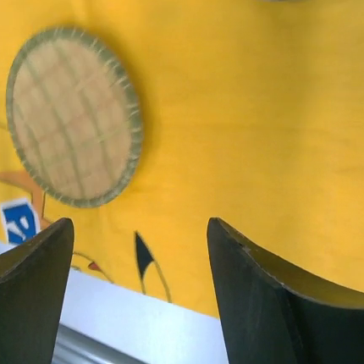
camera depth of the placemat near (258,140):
0.255 meters
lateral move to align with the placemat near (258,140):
0.089 meters to the right
